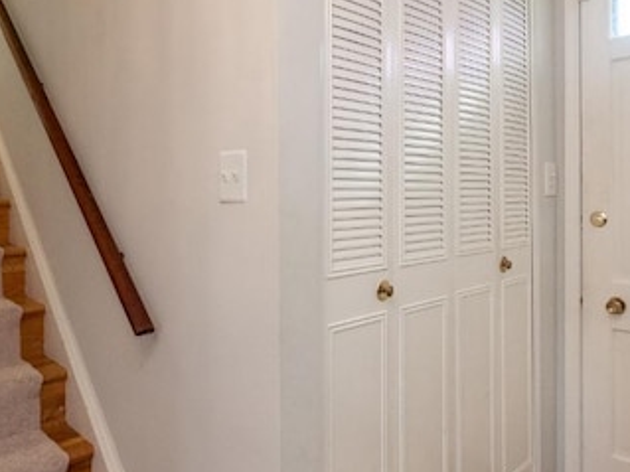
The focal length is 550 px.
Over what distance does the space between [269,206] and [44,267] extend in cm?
137

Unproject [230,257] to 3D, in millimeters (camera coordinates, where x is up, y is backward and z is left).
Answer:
(-51, -1385, 211)

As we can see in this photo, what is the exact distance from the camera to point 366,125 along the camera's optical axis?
1.49m

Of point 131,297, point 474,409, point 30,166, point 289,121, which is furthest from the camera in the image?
point 30,166

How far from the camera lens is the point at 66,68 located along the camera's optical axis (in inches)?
82.3

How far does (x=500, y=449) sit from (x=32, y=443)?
165 cm

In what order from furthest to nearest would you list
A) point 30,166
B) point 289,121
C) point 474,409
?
1. point 30,166
2. point 474,409
3. point 289,121

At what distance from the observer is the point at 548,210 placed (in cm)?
233

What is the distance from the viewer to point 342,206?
1442 millimetres

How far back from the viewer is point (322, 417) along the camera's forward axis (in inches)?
55.7

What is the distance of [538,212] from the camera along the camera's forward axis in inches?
89.5

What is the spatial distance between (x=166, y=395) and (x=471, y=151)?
127 centimetres

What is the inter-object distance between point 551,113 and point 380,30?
3.83 ft

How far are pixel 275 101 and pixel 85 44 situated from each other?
3.59 ft

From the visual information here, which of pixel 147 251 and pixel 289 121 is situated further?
pixel 147 251

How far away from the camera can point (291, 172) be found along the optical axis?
4.21 feet

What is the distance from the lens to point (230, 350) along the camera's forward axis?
1.41m

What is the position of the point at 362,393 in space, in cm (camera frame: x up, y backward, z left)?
(-43, -153, -13)

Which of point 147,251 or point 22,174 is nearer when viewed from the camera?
point 147,251

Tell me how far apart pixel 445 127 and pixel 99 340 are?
137 centimetres

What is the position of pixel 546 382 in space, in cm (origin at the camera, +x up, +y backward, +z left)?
(-62, -235, -99)

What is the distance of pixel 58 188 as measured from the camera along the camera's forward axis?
214cm

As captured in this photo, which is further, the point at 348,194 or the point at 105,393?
the point at 105,393
